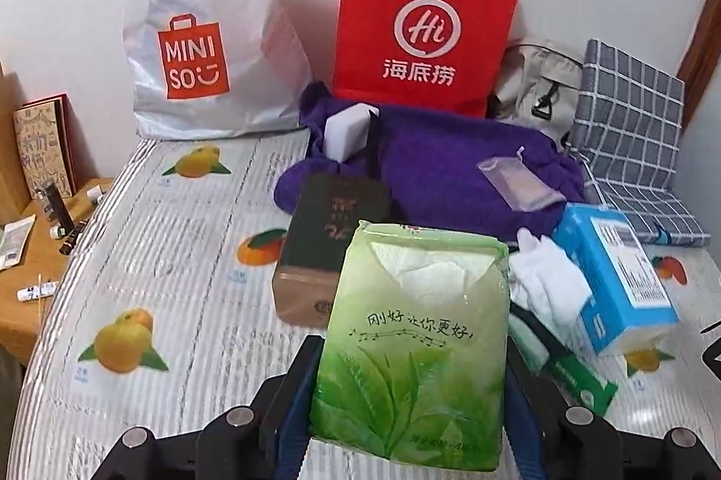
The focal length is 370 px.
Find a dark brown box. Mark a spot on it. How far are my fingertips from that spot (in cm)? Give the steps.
Where the fingertips would meet: at (407, 346), depth ≈ 13.1 cm
Dark brown box: at (330, 240), depth ≈ 27.0 cm
Forward = object depth - fingertip depth = 27.0 - 13.1 = 13.9 cm
Right of the fingertips ≈ -5.7 cm
Down from the fingertips ≈ -4.2 cm
Distance = √(forward² + right² + down²) = √(13.9² + (-5.7)² + (-4.2)²) = 15.6 cm
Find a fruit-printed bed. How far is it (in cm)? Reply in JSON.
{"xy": [173, 254], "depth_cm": 30.3}
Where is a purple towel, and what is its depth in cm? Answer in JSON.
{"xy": [446, 169], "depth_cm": 46.4}
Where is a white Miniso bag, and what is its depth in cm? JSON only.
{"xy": [203, 23], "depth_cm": 29.0}
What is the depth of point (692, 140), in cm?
62.6
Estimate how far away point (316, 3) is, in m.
0.463
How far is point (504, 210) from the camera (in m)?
0.376
